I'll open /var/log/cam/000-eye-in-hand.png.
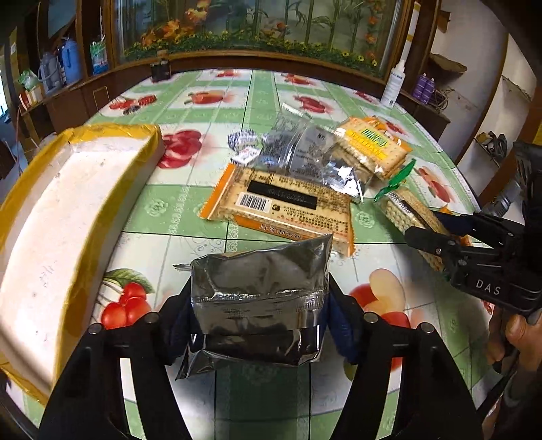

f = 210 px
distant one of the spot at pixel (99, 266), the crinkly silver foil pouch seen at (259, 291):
spot at pixel (99, 266)
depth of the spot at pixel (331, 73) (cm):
96
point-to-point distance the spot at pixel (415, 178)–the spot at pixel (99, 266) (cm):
40
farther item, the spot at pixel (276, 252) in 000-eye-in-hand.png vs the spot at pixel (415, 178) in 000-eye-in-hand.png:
spot at pixel (415, 178) in 000-eye-in-hand.png
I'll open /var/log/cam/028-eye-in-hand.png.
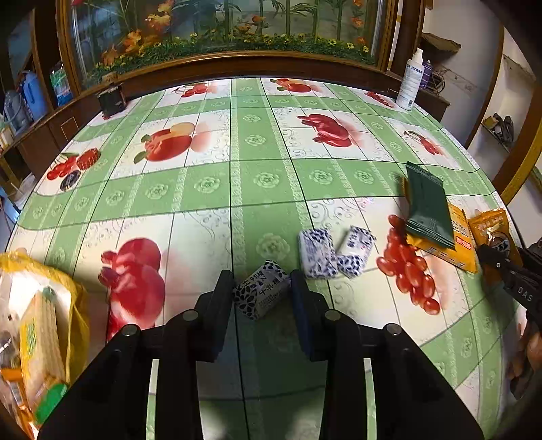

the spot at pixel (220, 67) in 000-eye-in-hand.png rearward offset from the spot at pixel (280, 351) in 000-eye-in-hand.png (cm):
85
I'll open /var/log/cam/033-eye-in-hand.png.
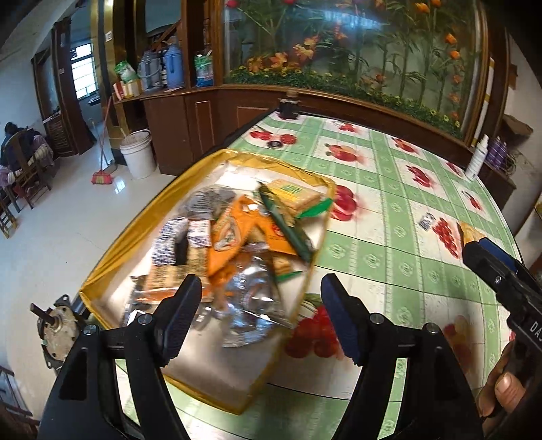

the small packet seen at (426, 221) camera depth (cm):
28
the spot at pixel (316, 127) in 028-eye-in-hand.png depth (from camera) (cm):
25
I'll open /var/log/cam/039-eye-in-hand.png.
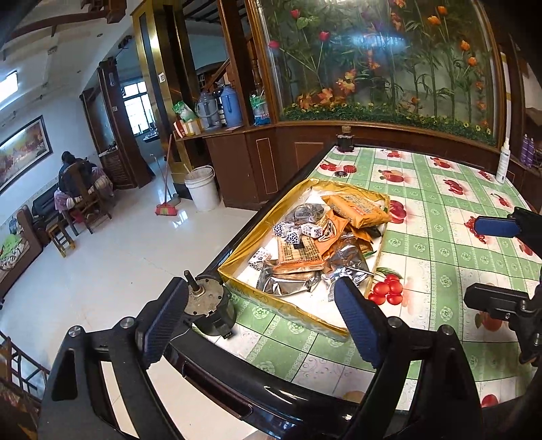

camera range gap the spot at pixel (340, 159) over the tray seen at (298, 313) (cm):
42
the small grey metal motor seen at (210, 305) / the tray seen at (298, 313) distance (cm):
10
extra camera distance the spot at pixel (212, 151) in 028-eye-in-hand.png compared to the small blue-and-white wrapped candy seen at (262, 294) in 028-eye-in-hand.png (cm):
10
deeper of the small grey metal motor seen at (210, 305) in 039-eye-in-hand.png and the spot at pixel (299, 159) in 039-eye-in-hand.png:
spot at pixel (299, 159) in 039-eye-in-hand.png
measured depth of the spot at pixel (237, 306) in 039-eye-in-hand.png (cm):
27
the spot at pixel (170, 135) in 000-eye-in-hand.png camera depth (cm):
25
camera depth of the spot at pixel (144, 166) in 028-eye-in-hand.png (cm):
20
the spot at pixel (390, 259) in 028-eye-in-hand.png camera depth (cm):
14
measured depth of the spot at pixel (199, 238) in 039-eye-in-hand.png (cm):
173
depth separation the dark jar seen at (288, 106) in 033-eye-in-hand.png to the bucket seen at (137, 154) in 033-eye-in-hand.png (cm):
97
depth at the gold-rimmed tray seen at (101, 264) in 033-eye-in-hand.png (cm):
17
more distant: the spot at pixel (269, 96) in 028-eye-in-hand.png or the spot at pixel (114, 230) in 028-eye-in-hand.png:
spot at pixel (269, 96) in 028-eye-in-hand.png
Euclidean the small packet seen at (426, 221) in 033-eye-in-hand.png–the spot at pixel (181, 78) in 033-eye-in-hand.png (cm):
165
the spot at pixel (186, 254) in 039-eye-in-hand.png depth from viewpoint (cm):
159
